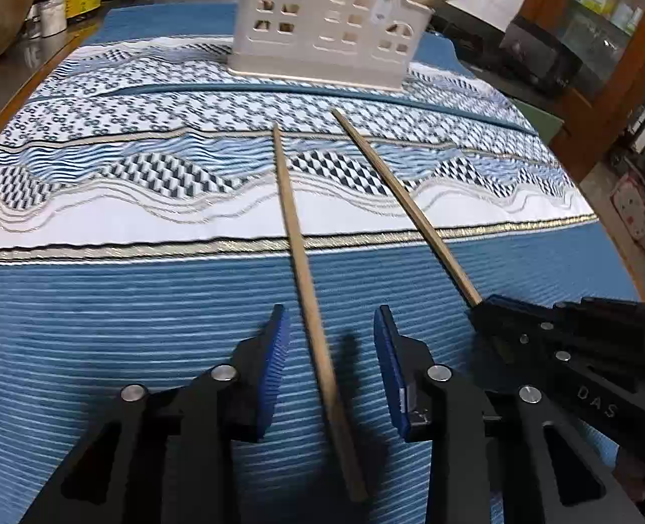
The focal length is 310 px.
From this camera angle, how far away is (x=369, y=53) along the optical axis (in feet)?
0.830

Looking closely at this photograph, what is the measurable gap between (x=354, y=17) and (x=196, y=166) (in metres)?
0.197

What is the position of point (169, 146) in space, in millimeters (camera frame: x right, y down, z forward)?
(-106, -76, 183)

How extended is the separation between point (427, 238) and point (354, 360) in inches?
3.82

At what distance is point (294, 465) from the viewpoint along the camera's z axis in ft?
0.355

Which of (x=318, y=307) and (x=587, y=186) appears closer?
(x=318, y=307)

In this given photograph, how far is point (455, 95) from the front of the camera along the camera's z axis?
0.351 m

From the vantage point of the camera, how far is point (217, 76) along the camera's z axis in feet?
0.773

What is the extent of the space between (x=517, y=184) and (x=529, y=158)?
104mm

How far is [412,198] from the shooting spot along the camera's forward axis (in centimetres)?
21.0

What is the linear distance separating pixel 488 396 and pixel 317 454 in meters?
0.077

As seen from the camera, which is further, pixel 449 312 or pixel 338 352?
pixel 449 312

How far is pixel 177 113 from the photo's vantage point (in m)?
0.200

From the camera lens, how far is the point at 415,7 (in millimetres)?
214

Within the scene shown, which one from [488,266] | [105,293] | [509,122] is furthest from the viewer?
[509,122]

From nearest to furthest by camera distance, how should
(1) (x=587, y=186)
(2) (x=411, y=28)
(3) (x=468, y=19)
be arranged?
(2) (x=411, y=28)
(3) (x=468, y=19)
(1) (x=587, y=186)

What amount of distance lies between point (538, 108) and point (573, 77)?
25.8cm

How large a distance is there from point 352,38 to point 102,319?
296mm

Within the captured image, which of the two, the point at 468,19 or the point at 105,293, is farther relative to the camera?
the point at 468,19

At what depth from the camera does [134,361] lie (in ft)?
0.372

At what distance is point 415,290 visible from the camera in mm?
170

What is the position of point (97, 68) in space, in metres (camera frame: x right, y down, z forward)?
(-0.245, -0.198, 0.214)

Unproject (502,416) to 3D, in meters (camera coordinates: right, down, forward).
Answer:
(0.047, 0.043, 0.065)
